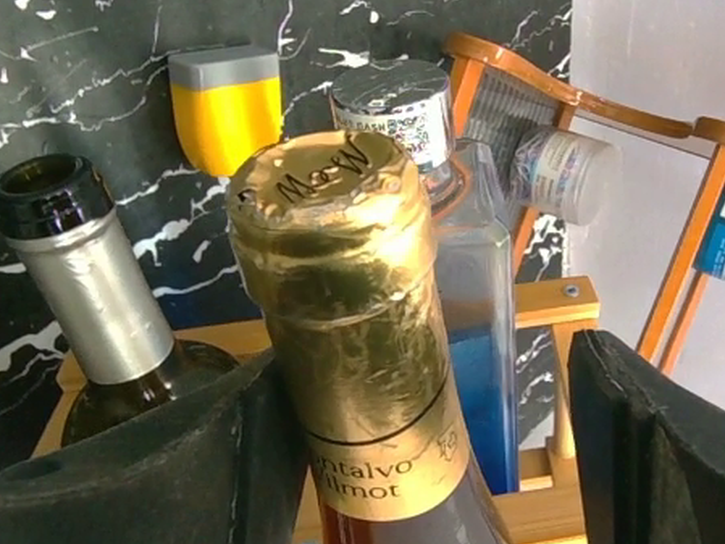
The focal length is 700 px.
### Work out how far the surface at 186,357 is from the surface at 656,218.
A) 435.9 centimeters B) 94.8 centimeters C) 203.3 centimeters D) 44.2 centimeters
D

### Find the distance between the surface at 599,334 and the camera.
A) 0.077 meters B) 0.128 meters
B

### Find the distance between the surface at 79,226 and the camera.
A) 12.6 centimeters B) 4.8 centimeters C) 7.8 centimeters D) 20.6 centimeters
D

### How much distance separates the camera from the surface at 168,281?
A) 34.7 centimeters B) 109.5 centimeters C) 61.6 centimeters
A

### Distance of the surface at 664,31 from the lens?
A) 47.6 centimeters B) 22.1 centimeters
A

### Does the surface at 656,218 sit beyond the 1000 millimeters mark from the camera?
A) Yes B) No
B

